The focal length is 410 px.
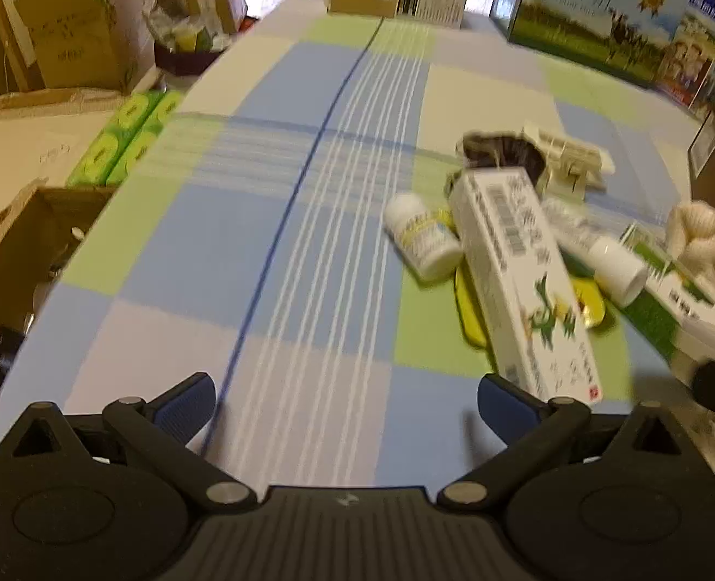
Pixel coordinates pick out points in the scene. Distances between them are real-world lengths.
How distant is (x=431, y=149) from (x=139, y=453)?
0.279 m

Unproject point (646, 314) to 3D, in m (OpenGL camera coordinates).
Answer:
(0.177, -0.016, -0.203)

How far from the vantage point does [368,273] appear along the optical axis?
0.217 m

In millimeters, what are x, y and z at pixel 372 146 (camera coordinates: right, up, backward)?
(11, 105, -282)

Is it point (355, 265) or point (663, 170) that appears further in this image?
point (663, 170)

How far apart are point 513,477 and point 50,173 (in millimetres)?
879

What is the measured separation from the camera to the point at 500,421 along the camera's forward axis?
0.119m

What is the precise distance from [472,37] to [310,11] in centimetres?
21.8

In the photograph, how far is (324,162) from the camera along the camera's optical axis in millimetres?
266

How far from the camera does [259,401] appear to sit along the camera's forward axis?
170 millimetres

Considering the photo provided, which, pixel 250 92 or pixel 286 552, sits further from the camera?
pixel 250 92

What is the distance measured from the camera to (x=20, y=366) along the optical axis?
0.156 meters

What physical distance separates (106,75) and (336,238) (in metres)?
0.970

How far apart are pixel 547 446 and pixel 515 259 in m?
0.117

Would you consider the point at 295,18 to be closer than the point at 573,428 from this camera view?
No

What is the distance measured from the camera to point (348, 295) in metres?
0.207

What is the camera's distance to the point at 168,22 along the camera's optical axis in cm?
75.6

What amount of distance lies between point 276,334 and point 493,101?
0.311 metres

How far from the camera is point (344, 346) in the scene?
190mm

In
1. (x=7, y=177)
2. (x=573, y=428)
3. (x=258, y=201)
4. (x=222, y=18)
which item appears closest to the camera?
(x=573, y=428)

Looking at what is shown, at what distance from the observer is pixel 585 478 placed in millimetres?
59

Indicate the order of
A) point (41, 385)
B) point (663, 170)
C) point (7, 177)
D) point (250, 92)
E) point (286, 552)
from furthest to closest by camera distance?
point (7, 177) → point (663, 170) → point (250, 92) → point (41, 385) → point (286, 552)

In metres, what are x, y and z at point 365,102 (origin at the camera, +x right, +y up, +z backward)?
(0.007, 0.158, -0.317)
